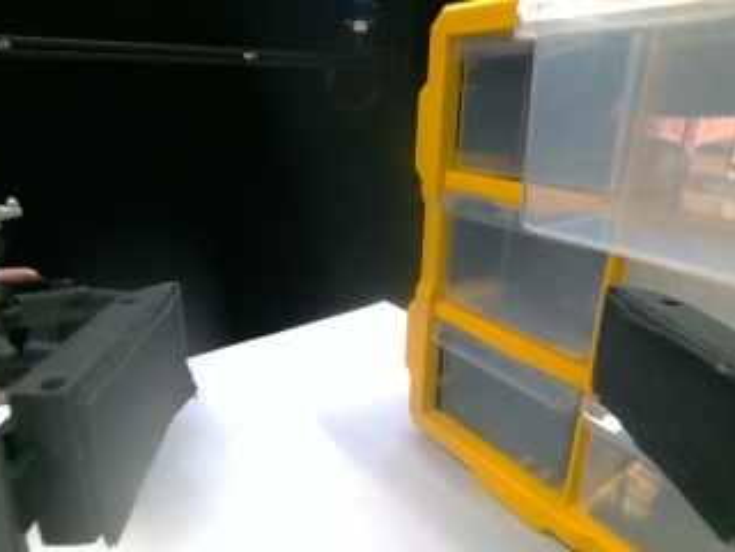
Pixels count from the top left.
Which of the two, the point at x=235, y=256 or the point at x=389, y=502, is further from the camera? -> The point at x=235, y=256.
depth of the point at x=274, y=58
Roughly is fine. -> About 133 centimeters.
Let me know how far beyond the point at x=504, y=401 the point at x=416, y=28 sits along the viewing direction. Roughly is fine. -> About 115 centimeters.
